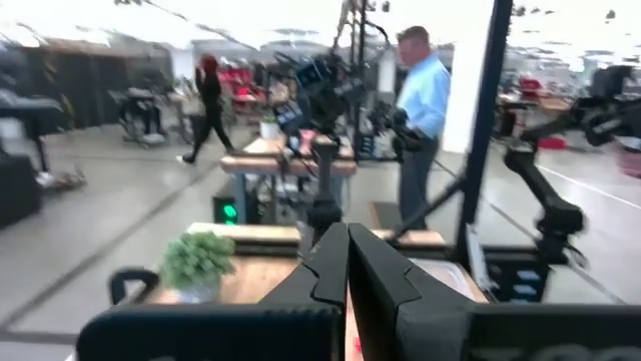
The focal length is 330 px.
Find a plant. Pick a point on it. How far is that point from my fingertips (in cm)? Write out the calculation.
Where the fingertips would meet: at (352, 240), depth ~ 11.0 cm
Plant: at (196, 260), depth ~ 59.6 cm
Forward = object depth - fingertip depth = 59.6 - 11.0 = 48.6 cm
Right of the fingertips ~ -24.2 cm
Down from the fingertips ~ 12.3 cm
Straight-line distance = sqrt(forward**2 + right**2 + down**2) = sqrt(48.6**2 + (-24.2)**2 + 12.3**2) = 55.7 cm
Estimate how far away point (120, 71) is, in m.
4.209
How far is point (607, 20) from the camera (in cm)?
352.0
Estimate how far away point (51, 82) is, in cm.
326.5
